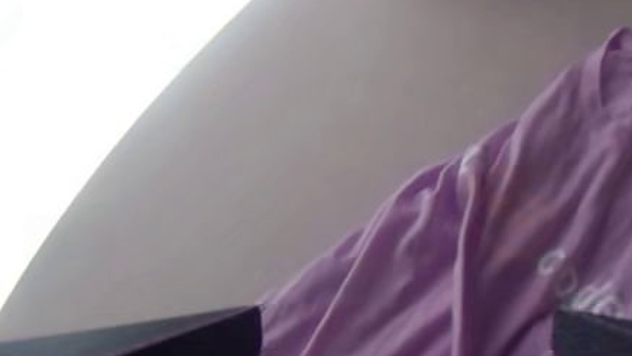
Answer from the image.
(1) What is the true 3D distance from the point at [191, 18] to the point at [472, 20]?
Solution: 399 millimetres.
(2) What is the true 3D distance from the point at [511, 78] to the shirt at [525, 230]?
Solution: 163 millimetres.
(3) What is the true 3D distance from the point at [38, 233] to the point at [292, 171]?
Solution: 376 millimetres.
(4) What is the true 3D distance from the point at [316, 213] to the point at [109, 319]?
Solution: 216 millimetres.
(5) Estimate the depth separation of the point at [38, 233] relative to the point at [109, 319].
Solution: 155 millimetres.
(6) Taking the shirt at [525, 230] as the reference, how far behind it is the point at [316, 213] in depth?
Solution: 91 millimetres.
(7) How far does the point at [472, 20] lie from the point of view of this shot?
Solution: 466 millimetres.
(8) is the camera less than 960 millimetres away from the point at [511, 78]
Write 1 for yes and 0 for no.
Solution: 1
